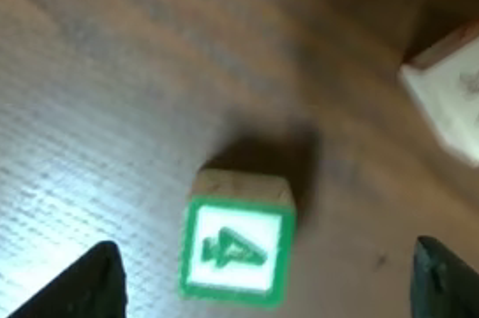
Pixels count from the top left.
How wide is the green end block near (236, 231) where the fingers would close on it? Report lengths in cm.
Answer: Roughly 2.9 centimetres.
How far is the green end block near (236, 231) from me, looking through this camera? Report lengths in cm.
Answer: Roughly 15.4 centimetres.
